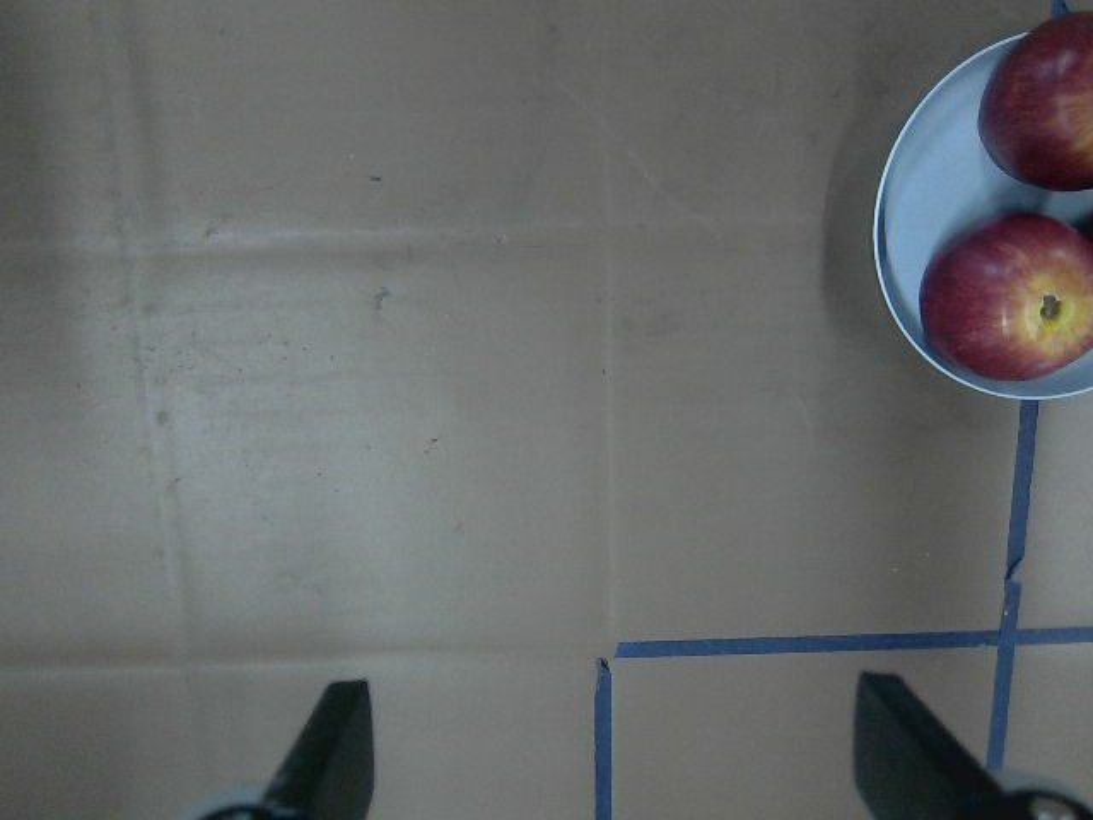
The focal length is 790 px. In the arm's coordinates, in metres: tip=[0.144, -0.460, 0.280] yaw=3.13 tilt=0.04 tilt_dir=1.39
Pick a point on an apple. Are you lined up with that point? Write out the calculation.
Apple: pixel (1008, 291)
Going straight down, the gripper lands at: (576, 449)
Gap right in the image ≈ 0.194 m
Gap up in the image ≈ 0.081 m
Image right, in the arm's axes = (cos(yaw), sin(yaw)) = (cos(3.13), sin(3.13)) = (-1.000, 0.012)
Image up, in the arm's axes = (-sin(yaw), cos(yaw)) = (-0.012, -1.000)
Move = gap right * image right + gap up * image up = 0.194 * (-1.000, 0.012) + 0.081 * (-0.012, -1.000) = (-0.195, -0.079) m
Goal = tip + move = (0.144, -0.460) + (-0.195, -0.079) = (-0.051, -0.539) m
Distance to move = sqrt((-0.195)^2 + (-0.079)^2) = 0.210 m
Lined up (within 0.02 m)? 0.210 >= 0.02, so no
